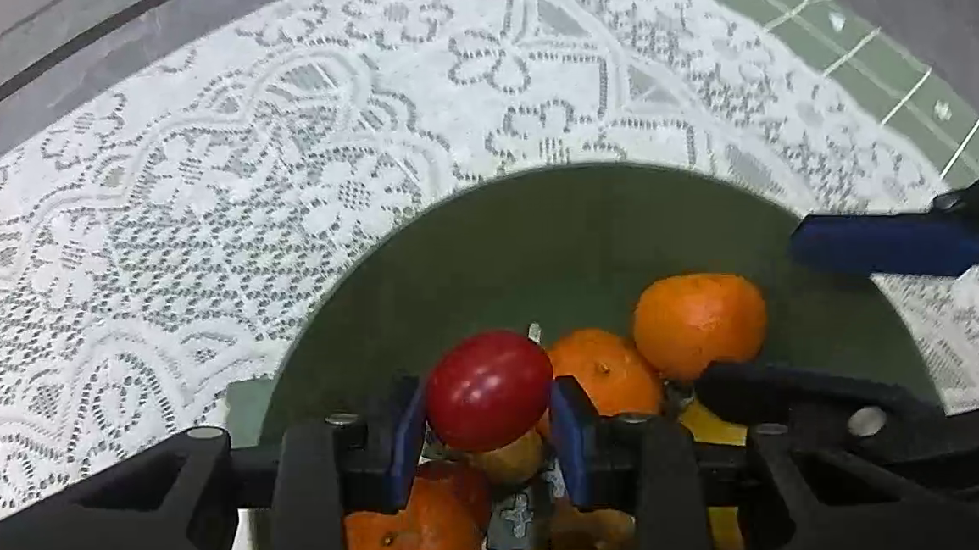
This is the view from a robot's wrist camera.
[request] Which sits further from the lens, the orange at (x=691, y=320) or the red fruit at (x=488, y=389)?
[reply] The orange is more distant.
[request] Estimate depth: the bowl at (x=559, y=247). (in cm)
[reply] The depth is 21.3 centimeters.
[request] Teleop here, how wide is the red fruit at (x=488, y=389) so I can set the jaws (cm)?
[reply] Around 3.3 centimeters across.
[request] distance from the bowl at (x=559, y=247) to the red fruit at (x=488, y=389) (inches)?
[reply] Just about 3.1 inches.
